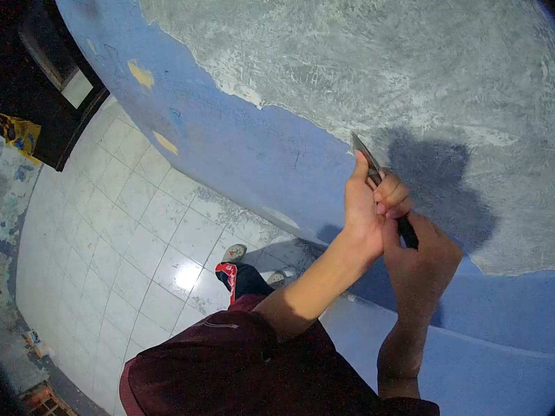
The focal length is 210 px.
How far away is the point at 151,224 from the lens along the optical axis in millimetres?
1382

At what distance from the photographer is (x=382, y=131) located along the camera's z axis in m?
0.235

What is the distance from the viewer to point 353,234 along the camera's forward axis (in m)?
0.233

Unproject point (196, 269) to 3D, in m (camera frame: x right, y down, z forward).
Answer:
(-0.564, 0.420, 1.355)

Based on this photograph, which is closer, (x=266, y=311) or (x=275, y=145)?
(x=266, y=311)

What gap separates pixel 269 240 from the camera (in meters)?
1.481

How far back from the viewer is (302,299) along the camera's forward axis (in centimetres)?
28.4

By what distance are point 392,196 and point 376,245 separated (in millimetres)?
59

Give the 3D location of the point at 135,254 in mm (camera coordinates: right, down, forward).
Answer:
(-1081, 342, 1322)

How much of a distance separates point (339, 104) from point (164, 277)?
152.4 cm

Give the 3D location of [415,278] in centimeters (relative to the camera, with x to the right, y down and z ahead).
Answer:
(15.2, 7.8, 19.0)

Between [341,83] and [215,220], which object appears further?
[215,220]

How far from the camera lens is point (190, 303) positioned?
128.5 centimetres

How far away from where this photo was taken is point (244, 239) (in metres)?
1.454

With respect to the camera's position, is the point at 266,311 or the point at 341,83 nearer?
the point at 341,83

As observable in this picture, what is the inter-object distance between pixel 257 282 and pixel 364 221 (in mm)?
614

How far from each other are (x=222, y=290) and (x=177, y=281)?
1.082 feet

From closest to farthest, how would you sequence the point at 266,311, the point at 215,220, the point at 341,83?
the point at 341,83, the point at 266,311, the point at 215,220

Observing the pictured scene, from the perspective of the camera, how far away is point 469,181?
0.196m

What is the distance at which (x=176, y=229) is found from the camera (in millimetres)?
1398

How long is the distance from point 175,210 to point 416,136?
60.10 inches

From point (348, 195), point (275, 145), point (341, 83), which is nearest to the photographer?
point (341, 83)

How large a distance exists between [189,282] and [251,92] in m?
1.365
